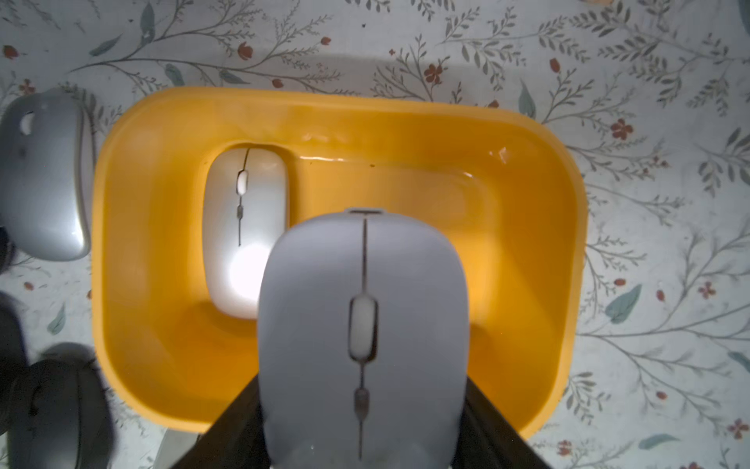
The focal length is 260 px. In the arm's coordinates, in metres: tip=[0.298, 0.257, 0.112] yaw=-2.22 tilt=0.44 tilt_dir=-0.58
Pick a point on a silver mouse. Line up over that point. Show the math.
Silver mouse: at (56, 201)
Going straight down, the gripper lands at: (365, 379)
Offset right in the image ≈ -0.214 m
Offset up in the image ≈ 0.065 m
Image right, in the arm's axes = (cos(yaw), sin(yaw)) = (cos(-2.22), sin(-2.22)) = (-0.605, -0.797)
Image up, in the arm's axes = (-sin(yaw), cos(yaw)) = (0.797, -0.605)
Move = offset right * image right + offset up * image up = -0.214 * (-0.605, -0.797) + 0.065 * (0.797, -0.605) = (0.181, 0.131) m
New position = tip + move = (0.298, 0.257) + (0.181, 0.131) = (0.479, 0.388) m
Distance to move = sqrt(0.181^2 + 0.131^2) = 0.223 m
Lined up before moving (within 0.02 m)? 0.223 >= 0.02, so no
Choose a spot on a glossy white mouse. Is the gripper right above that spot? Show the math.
Glossy white mouse: at (246, 202)
Going straight down, the gripper lands at: (365, 379)
Offset right in the image ≈ -0.080 m
Offset up in the image ≈ 0.065 m
Image right, in the arm's axes = (cos(yaw), sin(yaw)) = (cos(-2.22), sin(-2.22)) = (-0.605, -0.797)
Image up, in the arm's axes = (-sin(yaw), cos(yaw)) = (0.797, -0.605)
Move = offset right * image right + offset up * image up = -0.080 * (-0.605, -0.797) + 0.065 * (0.797, -0.605) = (0.100, 0.024) m
New position = tip + move = (0.298, 0.257) + (0.100, 0.024) = (0.398, 0.281) m
Distance to move = sqrt(0.100^2 + 0.024^2) = 0.103 m
Lined up (within 0.02 m)? 0.103 >= 0.02, so no
